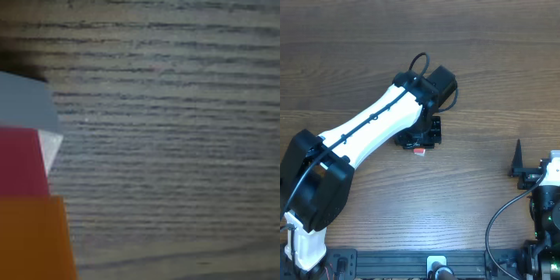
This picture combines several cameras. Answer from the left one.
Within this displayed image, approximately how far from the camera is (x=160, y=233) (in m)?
0.18

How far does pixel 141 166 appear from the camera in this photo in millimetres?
161

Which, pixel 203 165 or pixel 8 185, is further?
pixel 203 165

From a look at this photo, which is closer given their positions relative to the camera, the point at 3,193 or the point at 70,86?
the point at 3,193

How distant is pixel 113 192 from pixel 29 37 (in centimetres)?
5.9

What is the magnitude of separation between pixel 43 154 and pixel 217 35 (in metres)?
0.06

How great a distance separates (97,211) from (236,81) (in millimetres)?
56

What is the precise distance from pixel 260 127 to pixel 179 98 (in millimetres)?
27

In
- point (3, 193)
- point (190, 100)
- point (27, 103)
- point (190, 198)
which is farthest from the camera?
point (190, 198)

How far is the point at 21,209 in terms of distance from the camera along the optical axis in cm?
8.5

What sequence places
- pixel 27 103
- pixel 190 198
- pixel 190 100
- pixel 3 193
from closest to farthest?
pixel 3 193, pixel 27 103, pixel 190 100, pixel 190 198

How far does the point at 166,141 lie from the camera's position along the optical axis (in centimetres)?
15.9

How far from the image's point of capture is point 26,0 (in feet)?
0.41

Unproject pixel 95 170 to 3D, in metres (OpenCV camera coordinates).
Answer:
(-0.013, 0.009, 0.158)

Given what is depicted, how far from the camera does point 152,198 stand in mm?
170

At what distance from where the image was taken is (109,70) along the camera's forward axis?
14.1 centimetres

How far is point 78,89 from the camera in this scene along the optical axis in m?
0.14

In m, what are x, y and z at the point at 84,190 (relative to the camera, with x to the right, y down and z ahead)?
(-0.017, 0.016, 0.161)

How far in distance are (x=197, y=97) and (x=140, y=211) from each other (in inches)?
1.65

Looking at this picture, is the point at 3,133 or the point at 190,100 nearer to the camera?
the point at 3,133

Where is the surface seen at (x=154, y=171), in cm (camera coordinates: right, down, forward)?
(0.4, 0.9, 16.4)

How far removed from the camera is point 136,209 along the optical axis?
17.1cm
